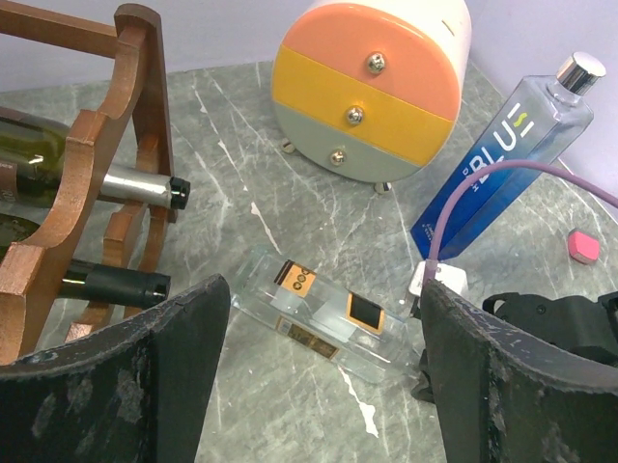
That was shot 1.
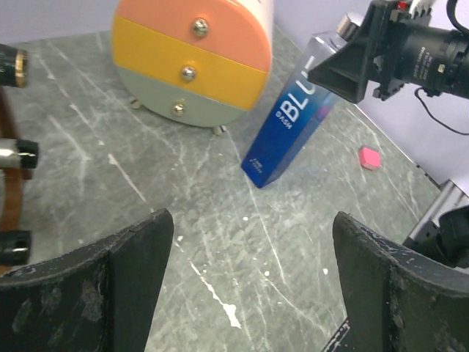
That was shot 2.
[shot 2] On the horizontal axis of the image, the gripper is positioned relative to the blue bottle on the left.
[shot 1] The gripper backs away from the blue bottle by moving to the left.
